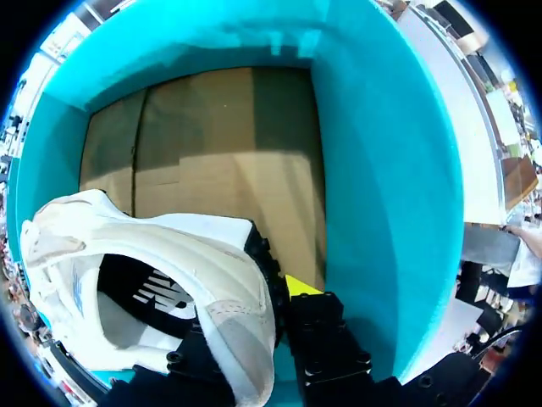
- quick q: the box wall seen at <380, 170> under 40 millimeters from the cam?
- Nope.
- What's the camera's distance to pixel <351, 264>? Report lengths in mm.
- I'd say 114 millimeters.
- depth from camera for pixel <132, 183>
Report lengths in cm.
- Depth: 16.3 centimeters.
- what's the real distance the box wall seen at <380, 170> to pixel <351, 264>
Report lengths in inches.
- Looks like 2.7 inches.
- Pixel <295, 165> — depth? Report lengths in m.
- Its depth is about 0.167 meters.
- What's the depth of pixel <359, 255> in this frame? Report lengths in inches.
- 4.1 inches.
